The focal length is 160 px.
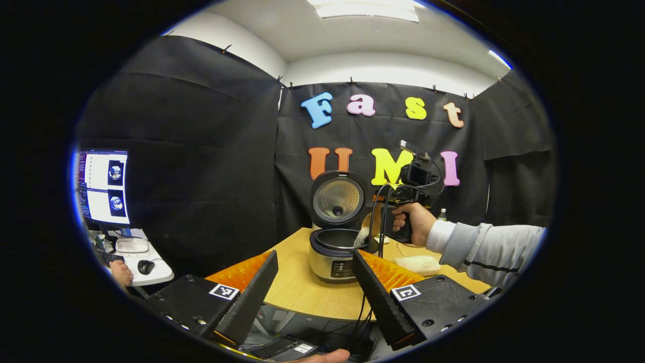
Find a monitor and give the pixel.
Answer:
(103, 189)

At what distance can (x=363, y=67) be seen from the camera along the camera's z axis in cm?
121.2

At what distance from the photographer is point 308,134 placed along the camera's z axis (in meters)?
1.192

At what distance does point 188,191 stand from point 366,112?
1.332 metres

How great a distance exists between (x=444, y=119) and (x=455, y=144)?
0.836 ft

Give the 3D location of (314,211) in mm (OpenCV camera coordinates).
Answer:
(-30, 121, 584)

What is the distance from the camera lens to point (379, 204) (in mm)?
343

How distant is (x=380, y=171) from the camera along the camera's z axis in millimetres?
1080

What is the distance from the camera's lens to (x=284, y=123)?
3.926ft

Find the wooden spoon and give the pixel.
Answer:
[367, 223]

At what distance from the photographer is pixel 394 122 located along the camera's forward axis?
1062 mm

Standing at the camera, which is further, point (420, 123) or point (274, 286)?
point (420, 123)

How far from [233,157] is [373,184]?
3.120ft

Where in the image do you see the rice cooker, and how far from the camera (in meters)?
[333,257], 0.388 meters

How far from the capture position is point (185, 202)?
2.000 ft

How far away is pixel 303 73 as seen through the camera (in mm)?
1477

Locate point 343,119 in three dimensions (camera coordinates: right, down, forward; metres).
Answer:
(0.167, -0.550, 1.147)

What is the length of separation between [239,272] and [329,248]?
369mm

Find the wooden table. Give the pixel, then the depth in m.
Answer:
(302, 297), 0.328 m

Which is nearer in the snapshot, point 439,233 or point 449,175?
point 439,233
